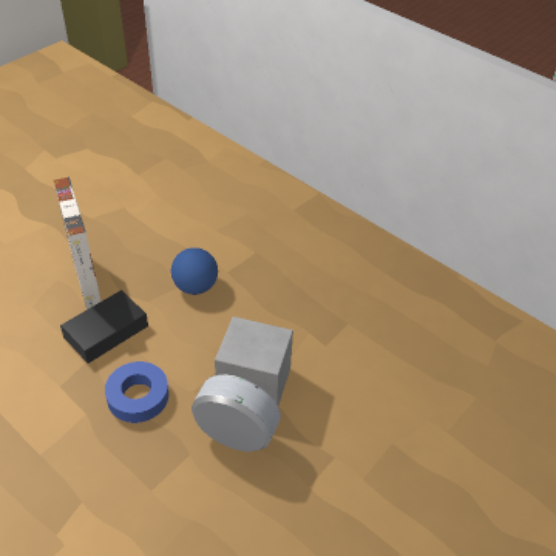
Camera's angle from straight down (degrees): 44
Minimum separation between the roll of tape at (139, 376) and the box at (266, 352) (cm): 5.2
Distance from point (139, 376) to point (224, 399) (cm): 14.0
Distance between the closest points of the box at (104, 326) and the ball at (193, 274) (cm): 5.2
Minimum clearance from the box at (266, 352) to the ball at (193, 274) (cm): 8.8
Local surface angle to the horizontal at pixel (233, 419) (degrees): 90
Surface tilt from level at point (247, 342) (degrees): 0
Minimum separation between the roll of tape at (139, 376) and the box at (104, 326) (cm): 3.9
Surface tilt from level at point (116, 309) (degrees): 0
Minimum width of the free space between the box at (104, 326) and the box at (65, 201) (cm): 0.6
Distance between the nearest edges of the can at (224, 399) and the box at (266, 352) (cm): 1.7
